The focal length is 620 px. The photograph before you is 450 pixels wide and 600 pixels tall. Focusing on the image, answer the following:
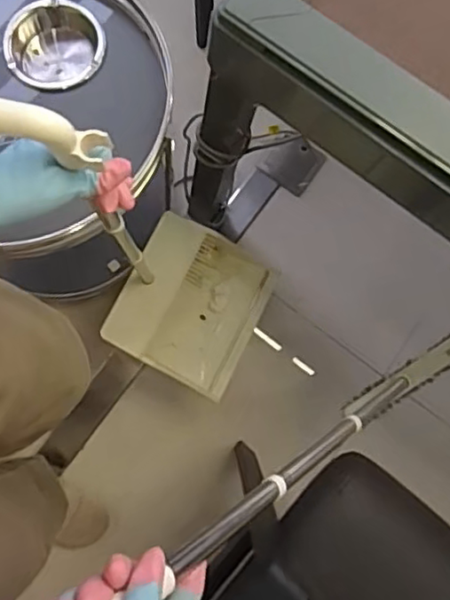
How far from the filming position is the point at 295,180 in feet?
4.620

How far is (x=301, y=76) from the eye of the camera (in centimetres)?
60.9

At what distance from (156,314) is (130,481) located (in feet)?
1.270

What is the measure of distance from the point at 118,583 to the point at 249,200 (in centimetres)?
105.9

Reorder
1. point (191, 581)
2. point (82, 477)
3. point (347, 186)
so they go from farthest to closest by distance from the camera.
point (347, 186) → point (82, 477) → point (191, 581)

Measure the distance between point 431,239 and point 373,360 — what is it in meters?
0.305

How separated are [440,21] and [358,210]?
83.7 cm

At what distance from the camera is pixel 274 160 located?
1436 mm

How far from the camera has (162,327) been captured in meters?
1.153

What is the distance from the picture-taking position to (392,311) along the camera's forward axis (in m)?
1.466

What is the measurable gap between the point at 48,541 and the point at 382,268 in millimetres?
933

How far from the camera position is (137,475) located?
129.1 cm

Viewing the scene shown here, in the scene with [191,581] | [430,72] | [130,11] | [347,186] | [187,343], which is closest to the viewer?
[191,581]

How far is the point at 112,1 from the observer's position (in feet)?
2.870

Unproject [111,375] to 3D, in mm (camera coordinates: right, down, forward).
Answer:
(-245, 154, 1370)

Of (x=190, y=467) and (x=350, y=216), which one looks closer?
(x=190, y=467)

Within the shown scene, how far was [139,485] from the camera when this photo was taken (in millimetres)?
1276

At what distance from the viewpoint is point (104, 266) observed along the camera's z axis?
124.4 cm

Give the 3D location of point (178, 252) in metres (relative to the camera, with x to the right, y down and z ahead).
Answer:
(-0.082, -0.088, 1.091)

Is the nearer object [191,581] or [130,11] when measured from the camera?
[191,581]

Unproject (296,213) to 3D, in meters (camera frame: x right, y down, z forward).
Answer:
(0.166, -0.210, 1.465)

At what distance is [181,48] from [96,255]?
1.801ft
